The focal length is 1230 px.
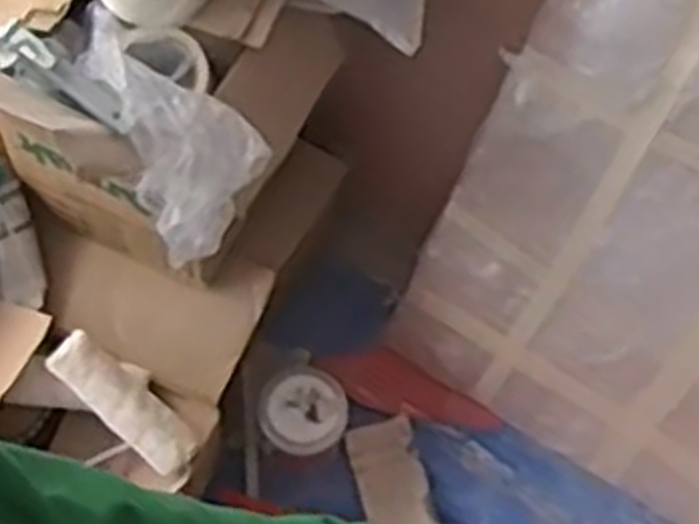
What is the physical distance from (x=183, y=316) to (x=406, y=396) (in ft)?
1.127

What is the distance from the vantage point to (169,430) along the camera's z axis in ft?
4.279

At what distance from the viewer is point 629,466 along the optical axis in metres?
1.544

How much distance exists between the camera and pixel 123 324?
1407 millimetres

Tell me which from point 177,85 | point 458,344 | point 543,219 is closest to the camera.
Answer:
point 177,85

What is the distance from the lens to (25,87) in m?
1.116

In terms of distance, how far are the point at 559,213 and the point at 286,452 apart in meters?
0.452

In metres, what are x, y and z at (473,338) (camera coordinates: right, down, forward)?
(0.151, 0.095, 1.536)

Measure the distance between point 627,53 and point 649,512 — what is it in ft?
2.078

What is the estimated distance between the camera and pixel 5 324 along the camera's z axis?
4.367 ft

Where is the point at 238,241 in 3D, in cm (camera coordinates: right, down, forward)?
(-13.1, -2.3, 144.3)

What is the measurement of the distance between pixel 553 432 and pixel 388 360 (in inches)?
9.01

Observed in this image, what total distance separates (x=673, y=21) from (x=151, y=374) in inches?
26.43

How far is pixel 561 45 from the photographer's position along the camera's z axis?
1.239 meters

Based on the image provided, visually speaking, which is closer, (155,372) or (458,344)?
(155,372)

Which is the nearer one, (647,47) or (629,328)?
(647,47)

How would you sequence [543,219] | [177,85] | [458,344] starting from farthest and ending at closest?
1. [458,344]
2. [543,219]
3. [177,85]

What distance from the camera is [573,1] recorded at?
1.205 m

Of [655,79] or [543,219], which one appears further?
[543,219]

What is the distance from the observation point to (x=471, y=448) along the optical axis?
1.592 meters

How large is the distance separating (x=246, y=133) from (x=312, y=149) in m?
0.364

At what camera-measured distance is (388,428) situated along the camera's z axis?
156.8 cm

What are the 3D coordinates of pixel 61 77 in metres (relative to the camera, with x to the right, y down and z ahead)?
(-0.266, -0.171, 1.128)
